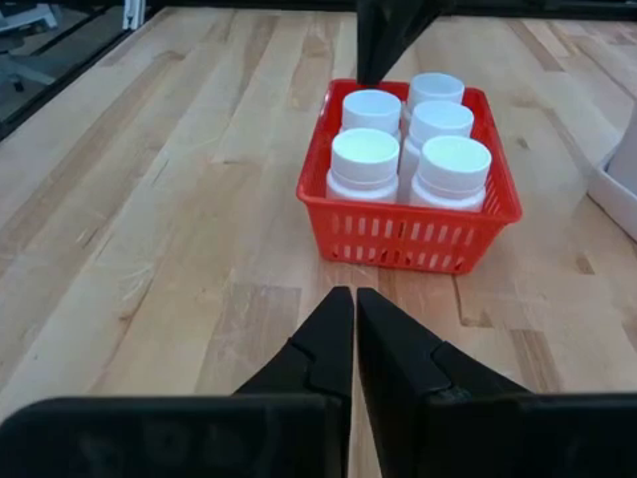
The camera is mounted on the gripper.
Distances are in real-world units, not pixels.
how far is it the spot at pixel (157,199) to the spot at pixel (59,234)
Answer in a sentence.
It comes to 6.6 centimeters.
Tell me how far into the scene the spot at pixel (59,234) sits, measured from the camera. Tell me briefly.
Around 28.1 centimeters.
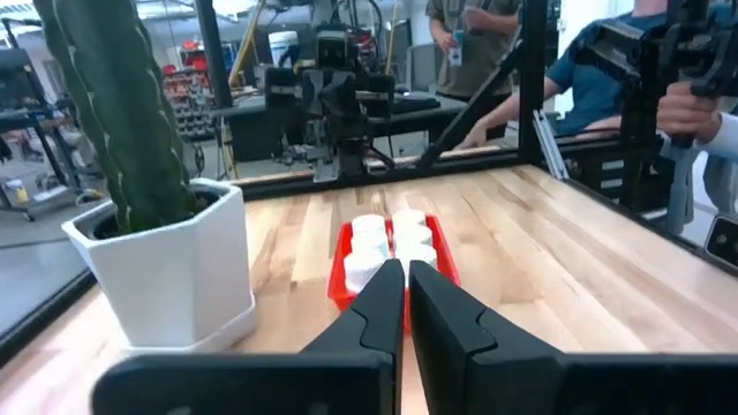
how far is it the spot at pixel (629,231) to the spot at pixel (438,393)
Answer in a sentence.
It comes to 38.7 centimeters.
Tell me how far into the scene the spot at pixel (194,339) sits, measured from the camera. Tell me briefly.
Around 31.4 centimeters.
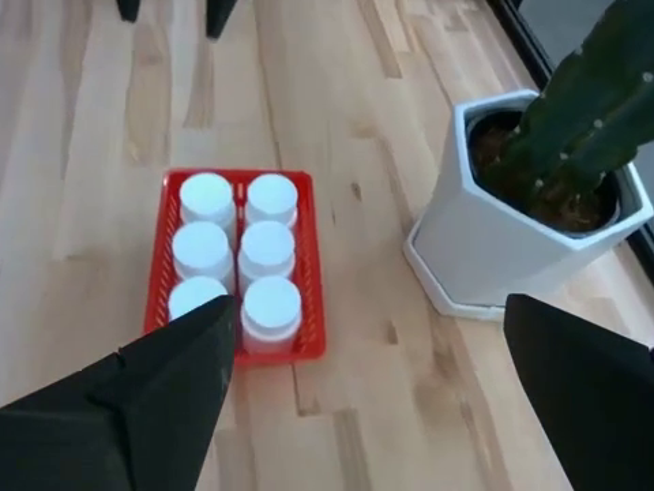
how far is it the spot at pixel (3,150) to the spot at pixel (297,89)
Answer in a sentence.
It comes to 28.6 centimeters.
Tell me how far into the scene the spot at pixel (485,221) sits, measured from the camera. Tell me briefly.
Around 27.5 centimeters.
